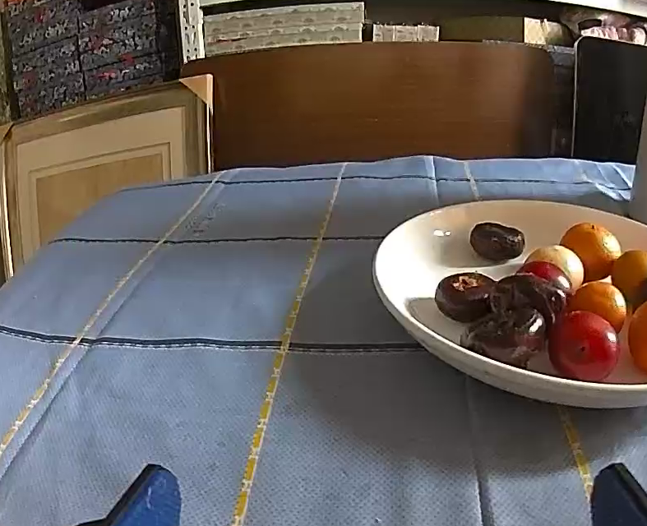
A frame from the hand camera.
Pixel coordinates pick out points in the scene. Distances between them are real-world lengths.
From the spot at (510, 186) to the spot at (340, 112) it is 70.0 centimetres.
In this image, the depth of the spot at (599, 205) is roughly 49.9 centimetres.
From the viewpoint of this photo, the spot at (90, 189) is 120.7 centimetres away.
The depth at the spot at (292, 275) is 39.5 centimetres.
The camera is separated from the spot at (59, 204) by 121.8 centimetres.
